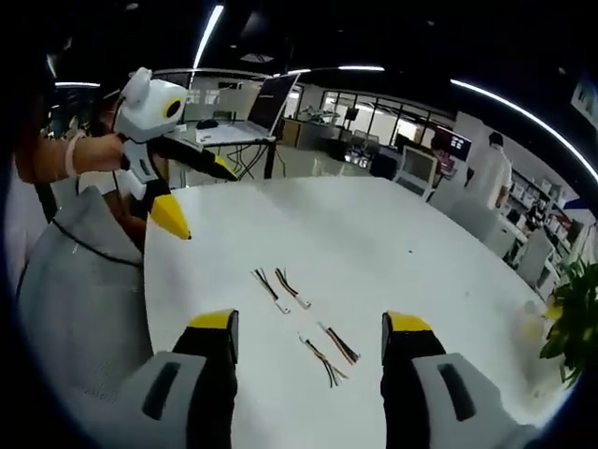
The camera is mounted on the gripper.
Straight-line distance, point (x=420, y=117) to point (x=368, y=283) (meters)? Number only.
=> 6.240
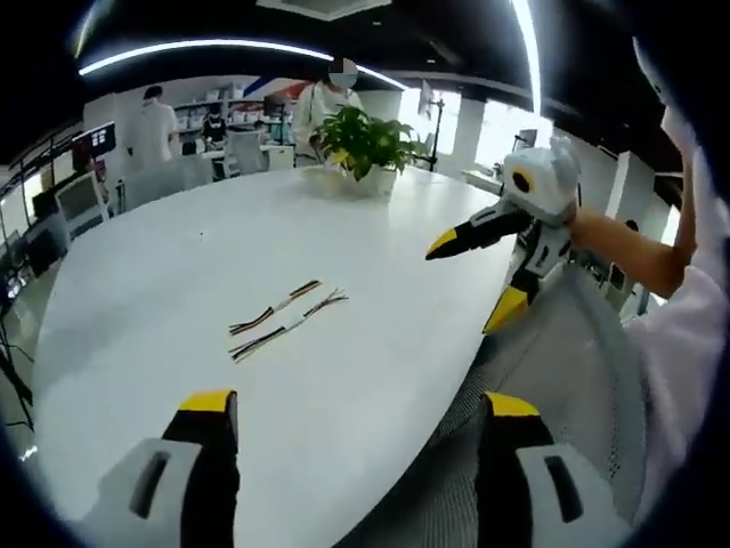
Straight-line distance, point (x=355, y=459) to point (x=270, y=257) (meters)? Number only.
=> 0.371
